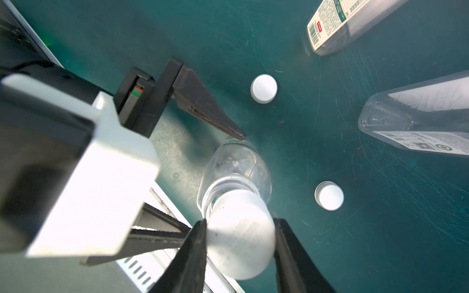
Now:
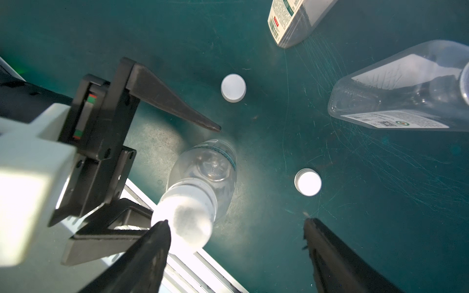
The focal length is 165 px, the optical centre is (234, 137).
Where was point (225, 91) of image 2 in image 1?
[255, 91]
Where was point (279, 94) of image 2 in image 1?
[309, 101]
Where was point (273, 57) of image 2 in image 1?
[307, 62]
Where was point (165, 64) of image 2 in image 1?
[196, 55]
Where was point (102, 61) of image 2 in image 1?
[133, 44]
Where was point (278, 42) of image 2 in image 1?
[315, 48]
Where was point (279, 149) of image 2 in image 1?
[303, 157]
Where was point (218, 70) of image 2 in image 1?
[250, 69]
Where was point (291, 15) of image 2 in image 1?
[341, 21]
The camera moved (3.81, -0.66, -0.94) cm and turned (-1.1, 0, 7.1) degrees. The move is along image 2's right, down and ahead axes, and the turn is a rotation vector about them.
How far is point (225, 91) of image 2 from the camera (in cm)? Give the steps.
Match in image 1: (255, 91)
Lens distortion: small
With the camera's turn undone = (255, 91) rotated by (1.1, 0, -7.1) degrees = (249, 85)
Disparity in x = 249 - 225 = 24 px
Pixels from centre = 249 - 234 = 15 px
Depth = (focal length × move right - pixels from centre × move ahead) / disparity = (165 × 3.81 - 15 × (-0.94)) / 24 = (628.65 - (-14.1)) / 24 = 642.75 / 24 = 26.8 cm
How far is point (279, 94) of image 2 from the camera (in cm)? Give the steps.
Match in image 1: (309, 101)
Lens distortion: small
With the camera's turn undone = (309, 101) rotated by (1.1, 0, -7.1) degrees = (304, 89)
Disparity in x = 304 - 279 = 25 px
Pixels from centre = 304 - 234 = 70 px
Depth = (focal length × move right - pixels from centre × move ahead) / disparity = (165 × 3.81 - 70 × (-0.94)) / 25 = (628.65 - (-65.8)) / 25 = 694.45 / 25 = 27.8 cm
